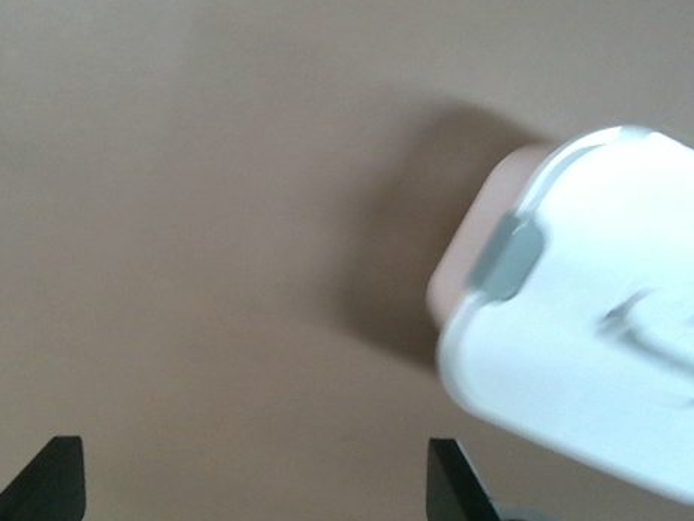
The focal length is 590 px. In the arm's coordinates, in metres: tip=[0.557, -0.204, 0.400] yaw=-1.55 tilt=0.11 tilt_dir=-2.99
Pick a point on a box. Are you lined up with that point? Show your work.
Box: at (620, 356)
Going straight down, the gripper lands at: (275, 246)
Offset right in the picture ~ 0.223 m
Offset up in the picture ~ -0.048 m
Picture right, in the arm's axes = (cos(yaw), sin(yaw)) = (cos(-1.55), sin(-1.55)) = (0.021, -1.000)
Picture up, in the arm's axes = (-sin(yaw), cos(yaw)) = (1.000, 0.021)
Move = offset right * picture right + offset up * picture up = 0.223 * (0.021, -1.000) + (-0.048) * (1.000, 0.021) = (-0.043, -0.224) m
Target = tip + move = (0.557, -0.204) + (-0.043, -0.224) = (0.514, -0.428) m
Distance to move = sqrt((-0.043)**2 + (-0.224)**2) = 0.228 m
Lined up (within 0.02 m)? 0.228 >= 0.02, so no
